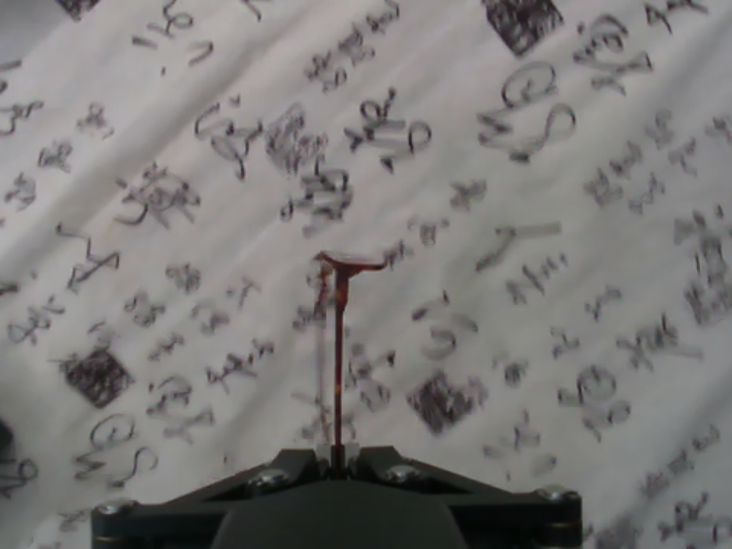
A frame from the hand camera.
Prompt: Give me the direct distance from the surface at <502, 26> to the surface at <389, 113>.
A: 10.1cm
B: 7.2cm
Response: B

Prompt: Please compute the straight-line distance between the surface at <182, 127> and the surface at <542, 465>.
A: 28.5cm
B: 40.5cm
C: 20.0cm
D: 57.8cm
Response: A

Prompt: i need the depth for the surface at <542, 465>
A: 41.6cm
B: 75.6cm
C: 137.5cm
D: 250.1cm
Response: A

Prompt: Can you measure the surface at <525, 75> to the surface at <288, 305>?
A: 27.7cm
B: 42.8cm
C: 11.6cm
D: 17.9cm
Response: D

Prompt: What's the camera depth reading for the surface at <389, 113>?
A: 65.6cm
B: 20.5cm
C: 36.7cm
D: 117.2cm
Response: C

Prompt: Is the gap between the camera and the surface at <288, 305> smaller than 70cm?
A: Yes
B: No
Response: A

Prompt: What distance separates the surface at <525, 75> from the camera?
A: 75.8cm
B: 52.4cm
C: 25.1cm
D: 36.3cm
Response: D

